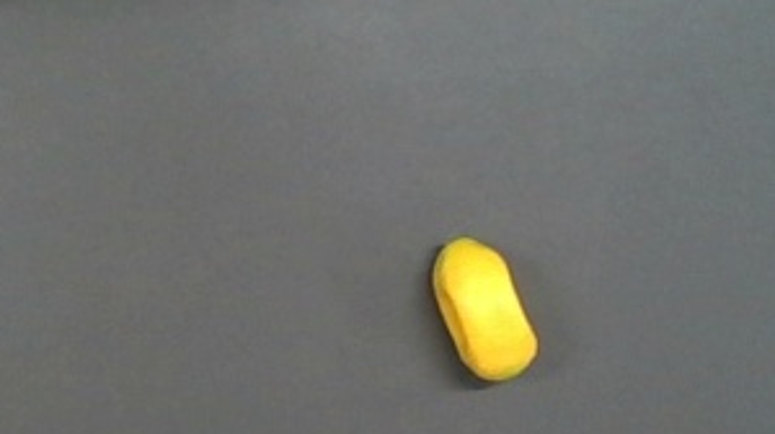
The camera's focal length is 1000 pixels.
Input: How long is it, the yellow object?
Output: 8.6 cm
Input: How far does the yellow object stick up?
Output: 5.0 cm
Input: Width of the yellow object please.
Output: 4.0 cm
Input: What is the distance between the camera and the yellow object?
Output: 55.7 cm
